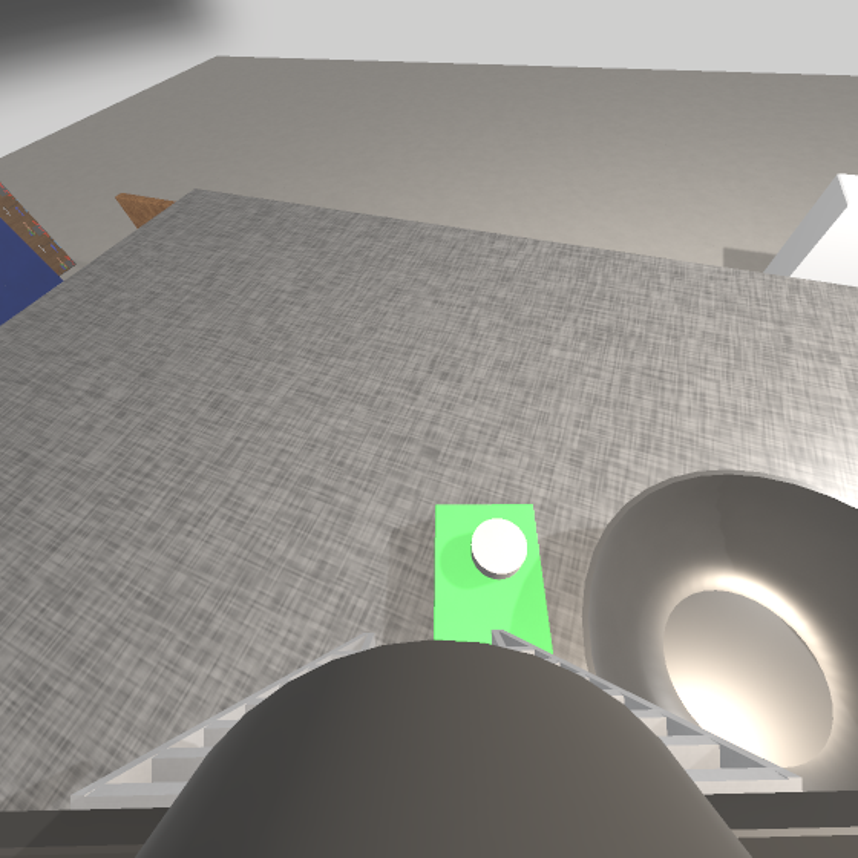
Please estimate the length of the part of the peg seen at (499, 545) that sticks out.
1.4 cm.
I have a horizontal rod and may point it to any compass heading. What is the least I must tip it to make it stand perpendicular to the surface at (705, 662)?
90 deg.
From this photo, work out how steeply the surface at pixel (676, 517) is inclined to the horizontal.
50 deg.
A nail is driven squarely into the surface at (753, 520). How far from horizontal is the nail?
41 deg.
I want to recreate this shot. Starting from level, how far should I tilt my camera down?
56 deg.
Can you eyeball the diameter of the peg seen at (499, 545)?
3.1 cm.
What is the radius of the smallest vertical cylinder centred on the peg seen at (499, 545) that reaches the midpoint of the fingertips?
6.0 cm.
